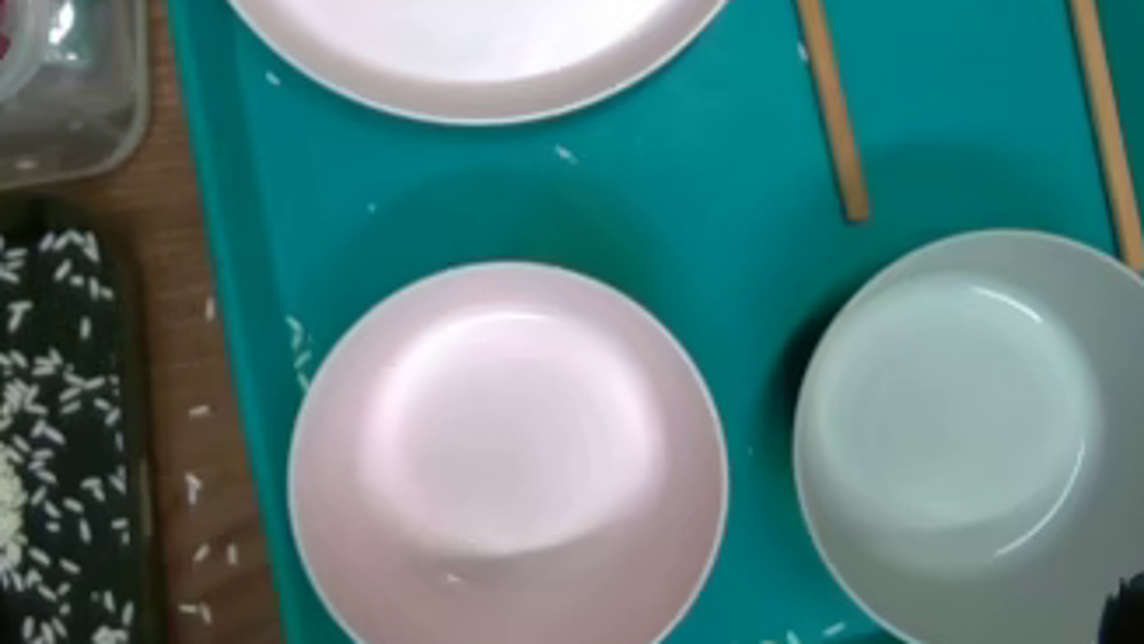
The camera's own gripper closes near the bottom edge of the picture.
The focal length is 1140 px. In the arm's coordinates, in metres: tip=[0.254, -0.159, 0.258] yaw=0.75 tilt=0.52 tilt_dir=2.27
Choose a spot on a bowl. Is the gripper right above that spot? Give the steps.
Bowl: at (509, 470)
Spot straight below the gripper: (532, 380)
Gap right in the picture ≈ -0.007 m
Gap up in the picture ≈ -0.028 m
Picture right, in the arm's axes = (cos(yaw), sin(yaw)) = (cos(0.75), sin(0.75)) = (0.732, 0.682)
Picture up, in the arm's axes = (-sin(yaw), cos(yaw)) = (-0.682, 0.732)
Move = gap right · picture right + gap up · picture up = -0.007 · (0.732, 0.682) + (-0.028) · (-0.682, 0.732) = (0.014, -0.025) m
Target = tip + move = (0.254, -0.159) + (0.014, -0.025) = (0.268, -0.184) m
Length of the move = √(0.014² + (-0.025)²) = 0.029 m
Lined up (within 0.02 m)? 0.029 ≥ 0.02, so no
